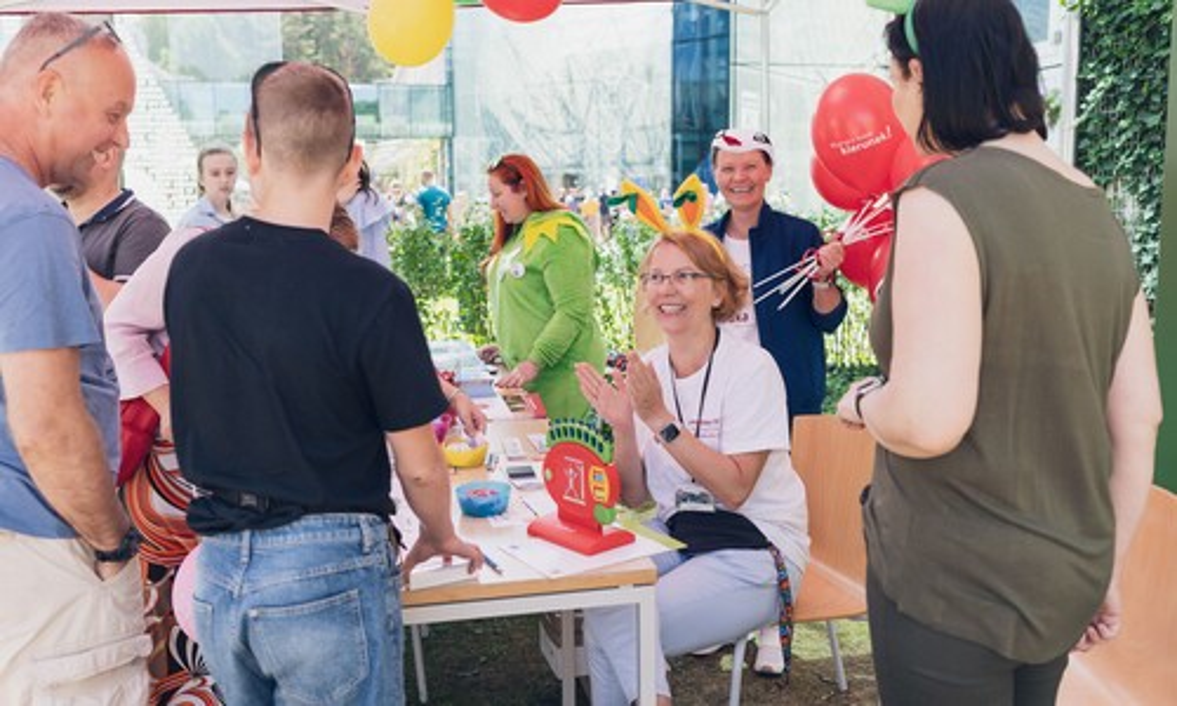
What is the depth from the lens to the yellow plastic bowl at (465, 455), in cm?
281.8
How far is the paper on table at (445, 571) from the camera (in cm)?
206.6
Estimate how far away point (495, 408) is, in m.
3.500
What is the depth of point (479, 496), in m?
2.443
